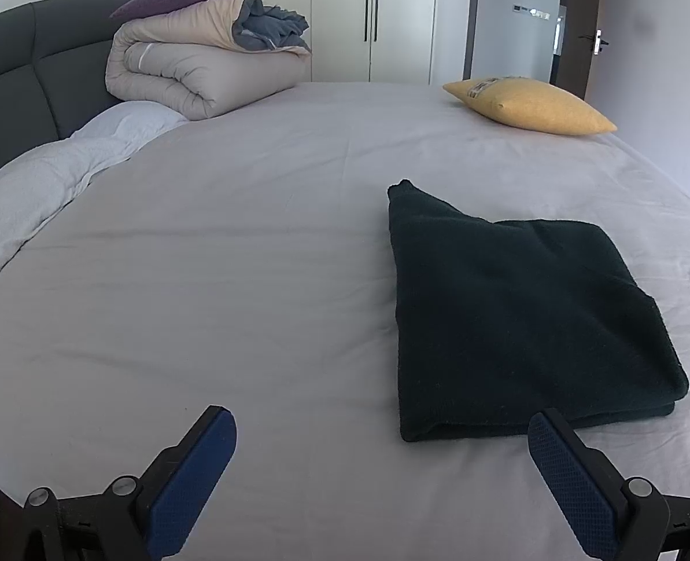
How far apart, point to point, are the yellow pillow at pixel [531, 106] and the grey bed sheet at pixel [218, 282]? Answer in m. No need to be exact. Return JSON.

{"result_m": 0.89}

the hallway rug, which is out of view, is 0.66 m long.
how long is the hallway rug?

0.66 m

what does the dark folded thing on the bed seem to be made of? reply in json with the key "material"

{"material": "fabric"}

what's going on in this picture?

a gripper with two blue-padded fingers is over a bed with a pale sheet, where there's a dark folded cloth, a yellow pillow and some rolled-up bedding.

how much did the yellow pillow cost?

can't tell from the photo

